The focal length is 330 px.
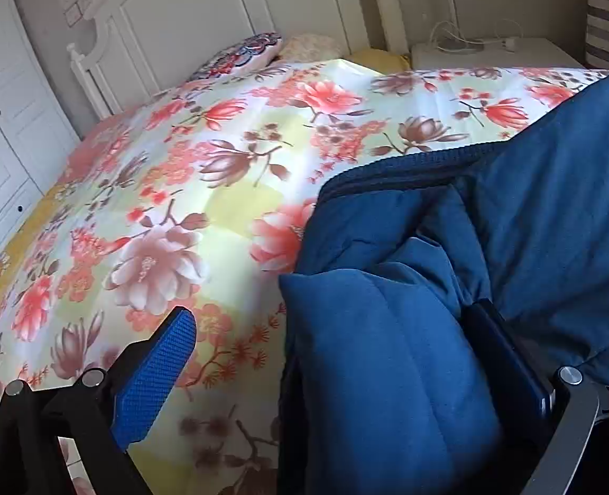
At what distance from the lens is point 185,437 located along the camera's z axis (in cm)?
16.3

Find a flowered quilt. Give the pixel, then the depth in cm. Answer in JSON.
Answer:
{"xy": [202, 165], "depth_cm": 28.6}

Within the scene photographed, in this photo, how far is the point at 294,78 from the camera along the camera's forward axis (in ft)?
1.282

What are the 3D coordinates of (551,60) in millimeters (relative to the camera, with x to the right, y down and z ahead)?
(673, -502, 594)

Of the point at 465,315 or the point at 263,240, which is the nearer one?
the point at 465,315

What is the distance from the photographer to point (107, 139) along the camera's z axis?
1.051m

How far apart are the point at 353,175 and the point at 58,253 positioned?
0.998ft

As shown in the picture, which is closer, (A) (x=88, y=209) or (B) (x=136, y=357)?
(B) (x=136, y=357)

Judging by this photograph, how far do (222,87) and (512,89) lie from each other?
0.380 meters

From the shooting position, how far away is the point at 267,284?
0.229 m

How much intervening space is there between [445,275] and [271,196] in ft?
0.631

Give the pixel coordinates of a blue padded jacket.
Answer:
(566, 208)

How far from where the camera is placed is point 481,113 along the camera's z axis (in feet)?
0.937

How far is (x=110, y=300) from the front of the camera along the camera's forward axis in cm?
21.0

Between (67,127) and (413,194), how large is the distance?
7.204 ft

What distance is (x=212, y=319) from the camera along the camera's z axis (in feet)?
0.680

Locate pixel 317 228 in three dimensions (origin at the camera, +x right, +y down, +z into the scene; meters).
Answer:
(0.006, -0.009, 0.150)

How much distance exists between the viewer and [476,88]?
0.322 m

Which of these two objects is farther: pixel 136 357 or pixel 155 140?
pixel 155 140
